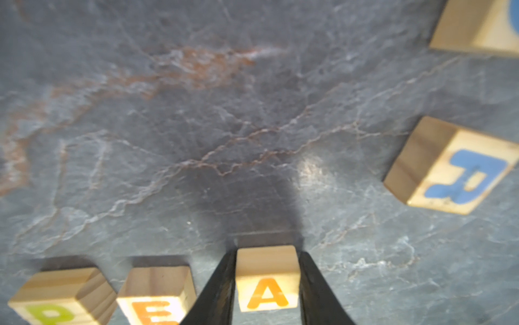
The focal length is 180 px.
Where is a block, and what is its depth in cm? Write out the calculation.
Pixel: (453, 163)
Endpoints: (439, 210), (464, 127)
Size in the image = √((464 − 439)² + (210 − 127)²) = 87 px
Physical size ≈ 3.1 cm
Depth = focal length × physical size ÷ size in the image = 180 × 3.1 ÷ 87 = 6.4 cm
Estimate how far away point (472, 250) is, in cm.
10.8
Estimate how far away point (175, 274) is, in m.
0.094
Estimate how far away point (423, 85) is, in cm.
6.2
